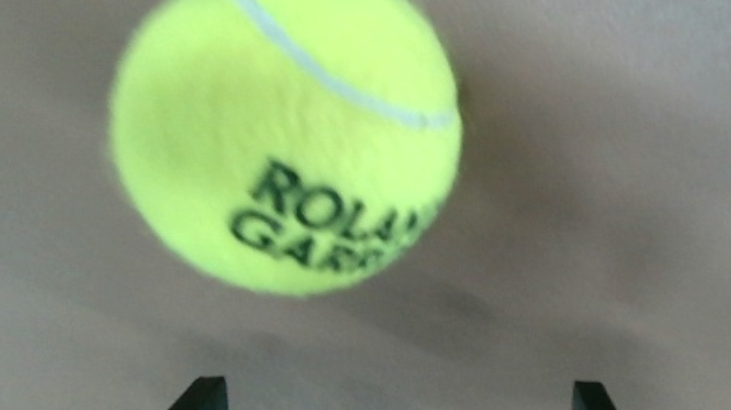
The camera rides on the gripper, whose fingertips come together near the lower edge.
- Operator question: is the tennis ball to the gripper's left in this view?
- yes
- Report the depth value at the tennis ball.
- 10.6 centimeters.
